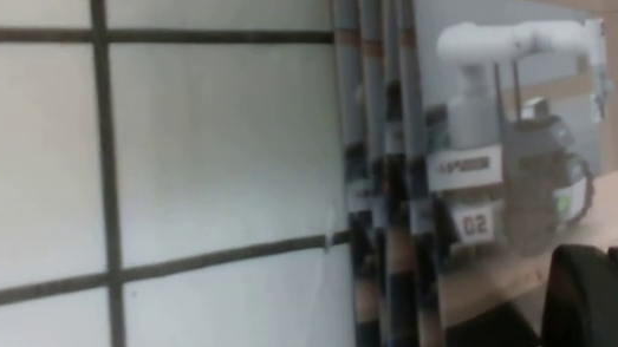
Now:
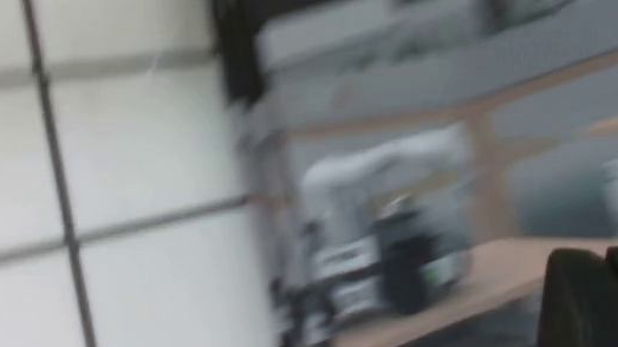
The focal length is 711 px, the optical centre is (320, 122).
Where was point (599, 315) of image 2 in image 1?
on the gripper
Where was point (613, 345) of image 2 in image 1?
on the gripper
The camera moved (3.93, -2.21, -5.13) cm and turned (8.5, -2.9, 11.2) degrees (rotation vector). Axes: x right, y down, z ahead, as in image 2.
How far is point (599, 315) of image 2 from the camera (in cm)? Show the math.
Same point in image 1: it moves with the camera, so can't triangulate
Estimated depth ≈ 8.8 cm
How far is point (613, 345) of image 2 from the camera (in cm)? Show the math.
Same point in image 1: it moves with the camera, so can't triangulate
Estimated depth ≈ 8.1 cm
